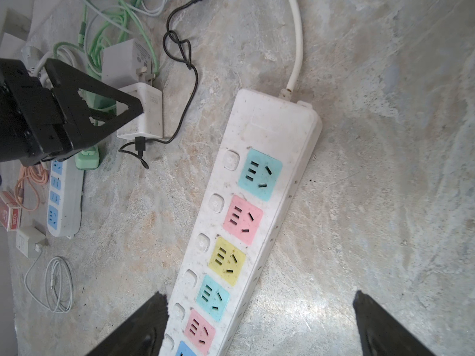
Q1. What is the fingertip distance to the white power strip at (x=261, y=129)? Round it.
A1. It's 0.13 metres.

Q2. How should the TCP move, along its own three axes, to reach the white plug at (x=148, y=107)? Round it.
A2. 0.14 metres left, 0.06 metres up and 0.21 metres forward in the hand's frame.

